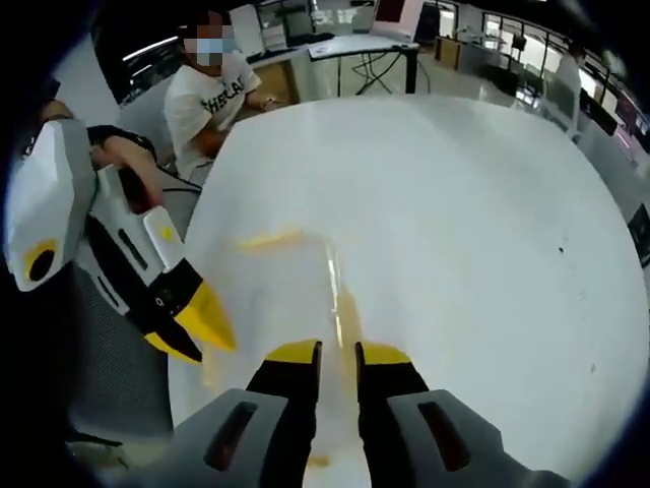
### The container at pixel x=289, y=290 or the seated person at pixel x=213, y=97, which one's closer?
The container.

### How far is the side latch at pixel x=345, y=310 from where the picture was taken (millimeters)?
208 mm.

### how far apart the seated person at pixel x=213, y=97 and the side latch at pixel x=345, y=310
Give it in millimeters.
787 mm.

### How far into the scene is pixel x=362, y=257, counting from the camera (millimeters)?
233 mm.

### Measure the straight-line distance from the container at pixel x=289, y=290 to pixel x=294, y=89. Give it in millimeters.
2122 mm.

